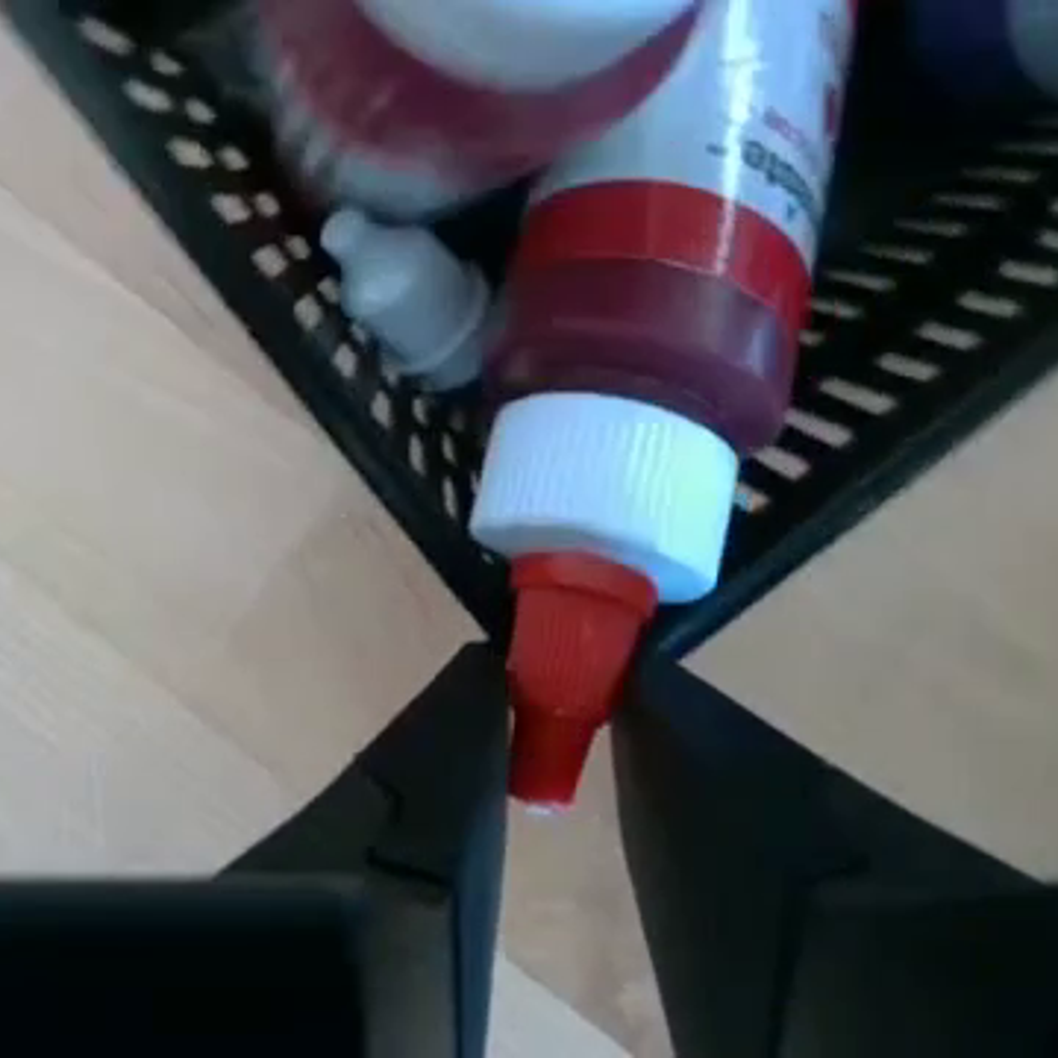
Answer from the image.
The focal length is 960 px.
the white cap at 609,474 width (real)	16mm
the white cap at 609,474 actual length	26mm
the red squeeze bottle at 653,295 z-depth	95mm
